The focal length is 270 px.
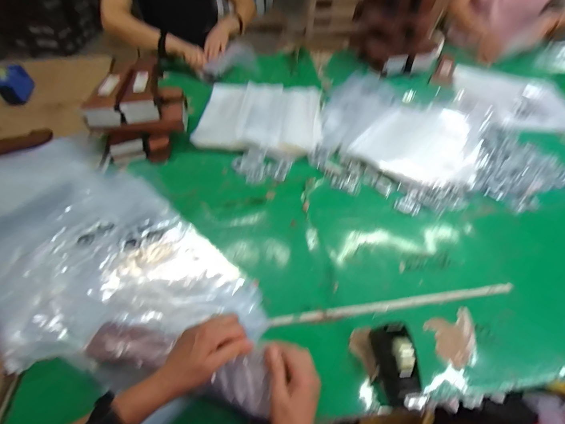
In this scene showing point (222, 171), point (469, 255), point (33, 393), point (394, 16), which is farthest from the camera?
point (394, 16)

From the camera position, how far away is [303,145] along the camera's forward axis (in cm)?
74.0

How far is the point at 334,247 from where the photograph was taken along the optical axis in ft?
1.95

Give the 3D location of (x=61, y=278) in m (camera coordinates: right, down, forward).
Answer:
(-0.424, 0.127, 0.521)

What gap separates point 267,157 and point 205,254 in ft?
0.97

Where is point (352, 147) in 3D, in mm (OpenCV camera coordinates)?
(188, -174, 730)

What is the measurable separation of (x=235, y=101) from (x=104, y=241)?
1.702 ft

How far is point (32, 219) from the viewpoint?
23.80 inches

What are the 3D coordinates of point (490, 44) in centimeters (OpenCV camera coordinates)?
(76.6, -61.7, 99.9)

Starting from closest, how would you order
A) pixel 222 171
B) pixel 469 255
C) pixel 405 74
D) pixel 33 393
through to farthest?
pixel 33 393
pixel 469 255
pixel 222 171
pixel 405 74

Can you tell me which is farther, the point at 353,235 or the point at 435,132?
the point at 435,132

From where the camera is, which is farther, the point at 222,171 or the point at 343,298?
the point at 222,171

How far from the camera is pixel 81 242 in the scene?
0.57 metres

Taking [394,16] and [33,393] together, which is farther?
[394,16]

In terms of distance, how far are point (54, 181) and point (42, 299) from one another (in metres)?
0.29

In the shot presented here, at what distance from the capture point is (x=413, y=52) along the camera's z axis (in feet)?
3.07

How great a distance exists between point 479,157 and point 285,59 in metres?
0.73

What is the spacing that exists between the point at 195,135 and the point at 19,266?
475 millimetres

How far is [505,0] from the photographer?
1.04m

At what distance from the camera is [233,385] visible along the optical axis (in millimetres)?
387

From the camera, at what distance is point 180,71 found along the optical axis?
3.051 feet

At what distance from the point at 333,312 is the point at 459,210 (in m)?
0.40

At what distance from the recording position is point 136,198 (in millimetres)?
643
